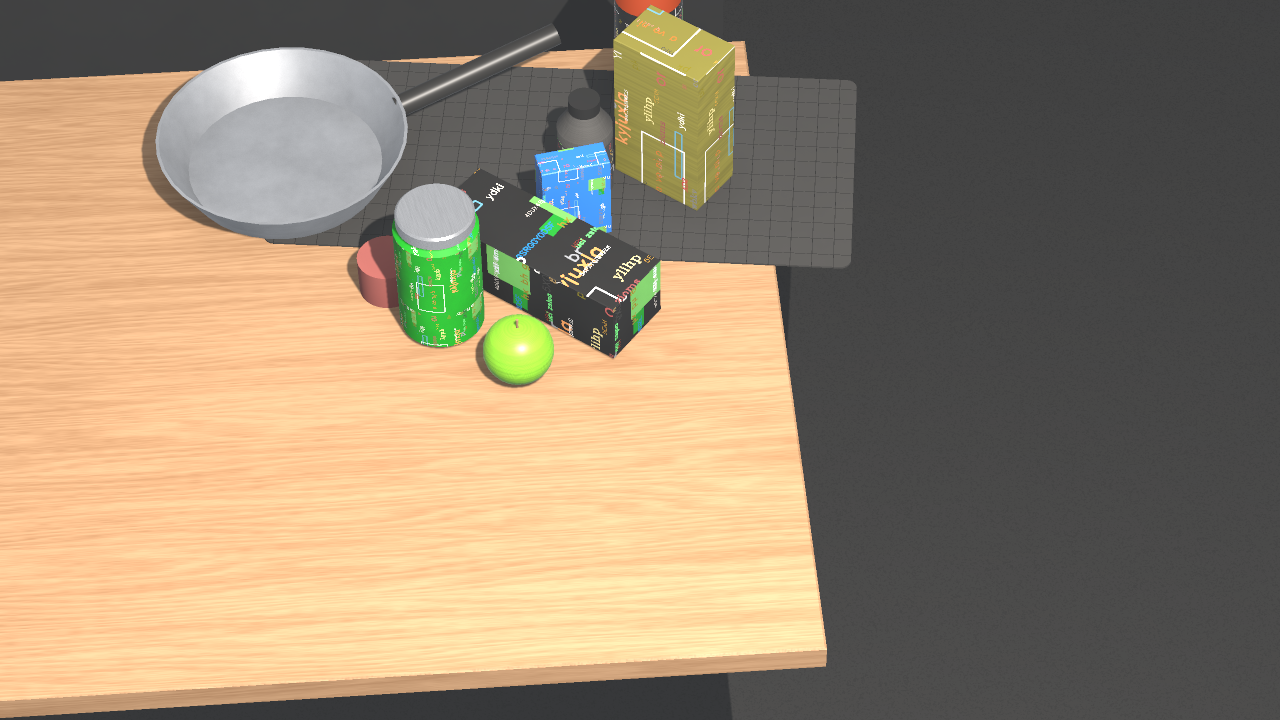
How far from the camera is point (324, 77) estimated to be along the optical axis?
325.4cm

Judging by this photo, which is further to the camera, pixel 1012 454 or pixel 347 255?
pixel 1012 454

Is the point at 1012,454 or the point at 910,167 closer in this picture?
the point at 1012,454

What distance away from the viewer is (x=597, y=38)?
147.62 inches

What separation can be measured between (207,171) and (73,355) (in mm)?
252

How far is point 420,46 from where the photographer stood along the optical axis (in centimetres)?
373.9

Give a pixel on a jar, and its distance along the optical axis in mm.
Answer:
(438, 265), 2965 mm

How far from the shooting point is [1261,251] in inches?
166.83

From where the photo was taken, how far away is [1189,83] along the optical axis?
444.2cm

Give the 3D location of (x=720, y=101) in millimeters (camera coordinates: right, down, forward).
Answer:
(75, -240, 3096)

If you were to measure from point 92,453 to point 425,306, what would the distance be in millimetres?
325

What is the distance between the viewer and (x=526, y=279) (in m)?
3.043

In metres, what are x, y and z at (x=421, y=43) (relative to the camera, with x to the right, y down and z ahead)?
(-0.245, -0.355, 3.736)

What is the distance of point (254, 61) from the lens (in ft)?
10.659

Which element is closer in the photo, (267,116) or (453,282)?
(453,282)

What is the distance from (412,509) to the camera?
9.605ft

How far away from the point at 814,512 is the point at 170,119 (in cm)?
109.0

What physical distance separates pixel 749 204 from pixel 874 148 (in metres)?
1.220
